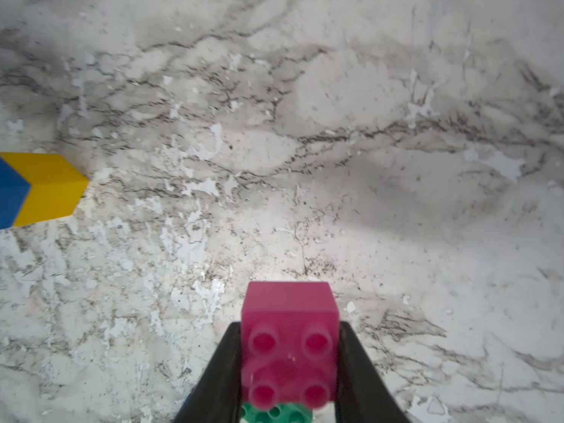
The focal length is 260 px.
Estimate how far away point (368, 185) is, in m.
0.158
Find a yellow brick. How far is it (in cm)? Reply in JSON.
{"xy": [57, 182], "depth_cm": 16.9}
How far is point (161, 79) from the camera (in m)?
0.172
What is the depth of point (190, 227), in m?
0.180
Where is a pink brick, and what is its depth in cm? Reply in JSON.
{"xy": [289, 316], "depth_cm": 8.2}
